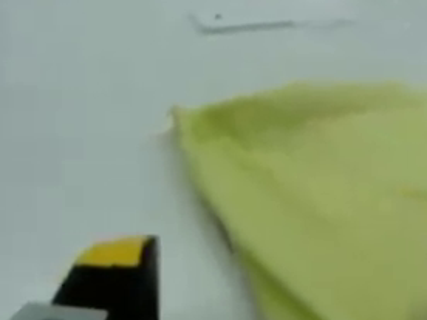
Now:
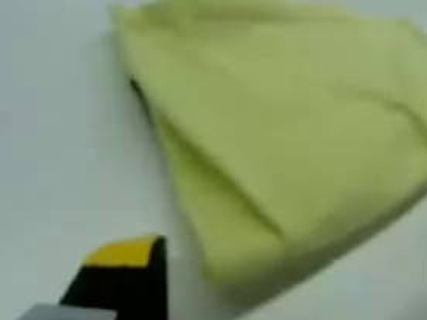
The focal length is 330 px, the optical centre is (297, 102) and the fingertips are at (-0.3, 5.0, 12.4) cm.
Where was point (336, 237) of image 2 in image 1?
out of view
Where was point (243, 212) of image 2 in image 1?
out of view
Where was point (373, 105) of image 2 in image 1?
out of view
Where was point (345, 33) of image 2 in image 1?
[403, 118]
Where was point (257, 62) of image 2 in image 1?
[321, 170]
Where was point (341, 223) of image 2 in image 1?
out of view
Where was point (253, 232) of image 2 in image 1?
out of view
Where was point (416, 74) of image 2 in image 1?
out of view
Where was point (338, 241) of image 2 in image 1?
out of view
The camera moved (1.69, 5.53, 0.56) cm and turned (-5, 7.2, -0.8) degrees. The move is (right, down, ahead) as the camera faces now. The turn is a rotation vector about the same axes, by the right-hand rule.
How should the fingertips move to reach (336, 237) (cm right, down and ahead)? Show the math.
In image 1: out of view, so can't triangulate
Estimated depth ≈ 15.2 cm
Right of the camera ≈ 1.9 cm
Down from the camera ≈ 6.6 cm
Offset = (right, down, depth) - fingertips = (1.9, 6.6, 15.2) - (-0.3, 5.0, 12.4) = (2.2, 1.6, 2.8) cm
If I closed now, would that point be between the fingertips? no
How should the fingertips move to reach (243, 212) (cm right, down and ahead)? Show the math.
In image 1: out of view, so can't triangulate
Estimated depth ≈ 13.4 cm
Right of the camera ≈ -2.3 cm
Down from the camera ≈ 4.7 cm
Offset = (right, down, depth) - fingertips = (-2.3, 4.7, 13.4) - (-0.3, 5.0, 12.4) = (-2.0, -0.3, 1.0) cm
If I closed now, would that point be between the fingertips? maybe
